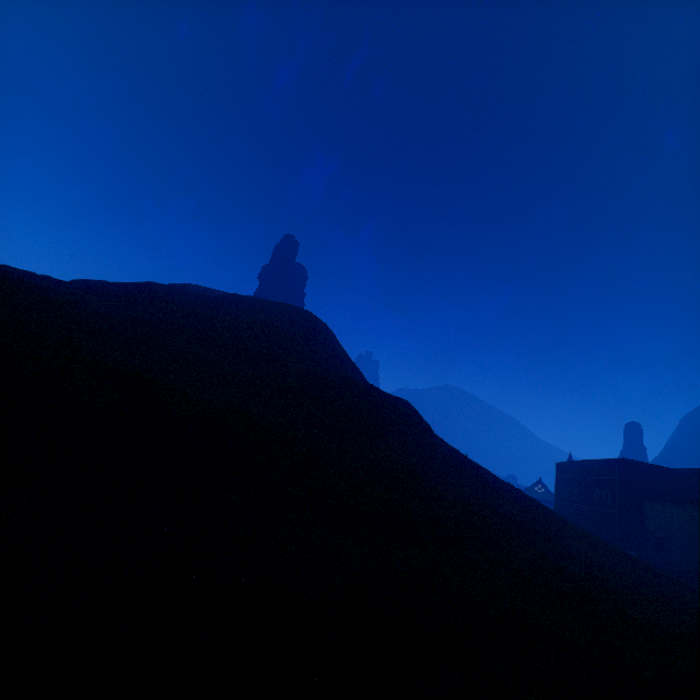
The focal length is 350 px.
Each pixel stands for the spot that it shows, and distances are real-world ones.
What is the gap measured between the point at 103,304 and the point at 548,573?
3539 cm

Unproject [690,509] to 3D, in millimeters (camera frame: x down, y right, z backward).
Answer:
(15957, 34162, -35094)

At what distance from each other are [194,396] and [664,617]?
23121 mm

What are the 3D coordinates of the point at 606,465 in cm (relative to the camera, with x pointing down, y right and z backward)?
(1520, 3378, -4609)

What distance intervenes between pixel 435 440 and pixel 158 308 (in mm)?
29035

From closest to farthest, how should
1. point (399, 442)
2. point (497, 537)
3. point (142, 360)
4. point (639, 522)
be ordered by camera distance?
point (497, 537) → point (142, 360) → point (399, 442) → point (639, 522)

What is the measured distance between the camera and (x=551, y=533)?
94.3 feet

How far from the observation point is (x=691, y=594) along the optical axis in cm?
2358

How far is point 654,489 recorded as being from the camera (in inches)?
1688

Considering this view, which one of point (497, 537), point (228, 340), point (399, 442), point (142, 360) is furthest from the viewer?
point (228, 340)

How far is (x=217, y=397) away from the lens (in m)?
20.4

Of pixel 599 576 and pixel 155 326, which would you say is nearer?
pixel 599 576

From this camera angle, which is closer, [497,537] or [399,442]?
[497,537]

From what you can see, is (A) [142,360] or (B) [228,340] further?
(B) [228,340]

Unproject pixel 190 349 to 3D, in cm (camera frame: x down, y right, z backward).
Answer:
(-4, -1202, -2644)

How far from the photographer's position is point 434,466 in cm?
3128

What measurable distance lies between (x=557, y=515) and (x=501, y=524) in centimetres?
1578

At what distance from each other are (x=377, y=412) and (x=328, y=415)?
5.33 meters

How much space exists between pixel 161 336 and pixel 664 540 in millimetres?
53464

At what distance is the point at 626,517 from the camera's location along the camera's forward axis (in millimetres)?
42156

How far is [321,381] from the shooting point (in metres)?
29.8

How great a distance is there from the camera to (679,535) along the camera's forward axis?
35719 millimetres

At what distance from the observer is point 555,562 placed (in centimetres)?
2206
